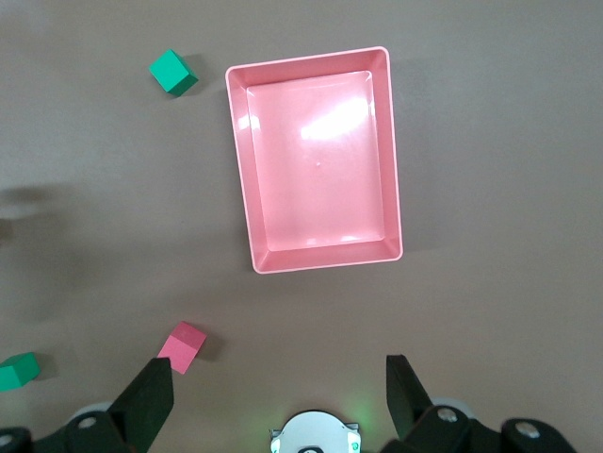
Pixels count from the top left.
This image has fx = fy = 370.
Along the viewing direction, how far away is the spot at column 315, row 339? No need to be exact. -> 0.72 m or so.
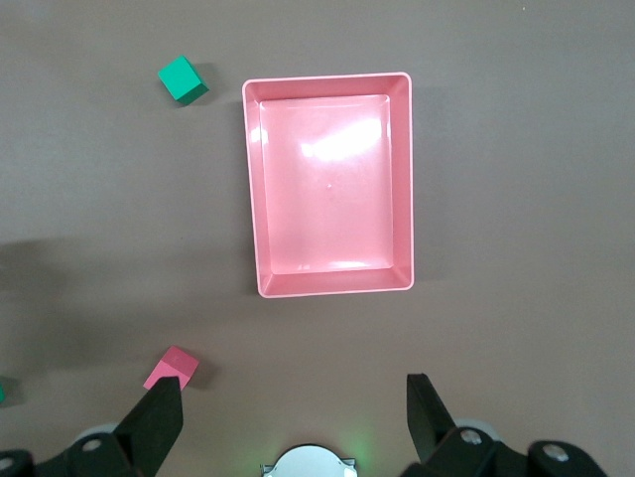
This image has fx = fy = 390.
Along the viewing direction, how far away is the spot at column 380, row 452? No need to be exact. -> 0.76 m or so.
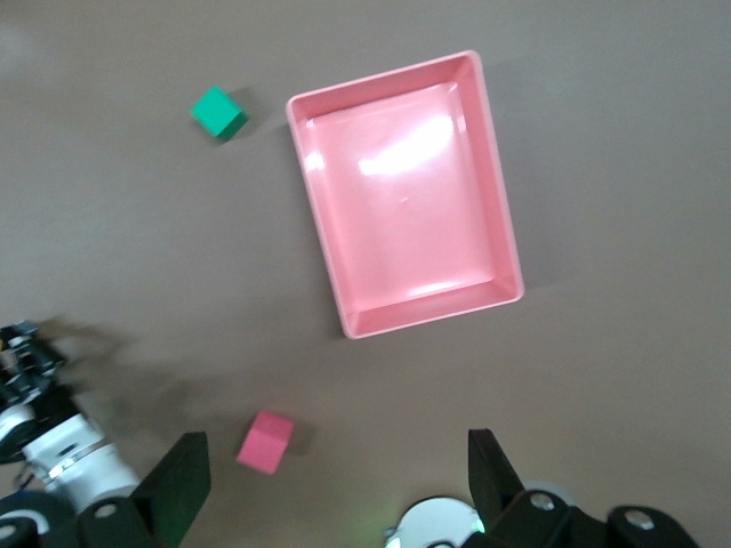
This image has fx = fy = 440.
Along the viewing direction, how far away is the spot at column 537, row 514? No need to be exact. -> 0.10 m or so.
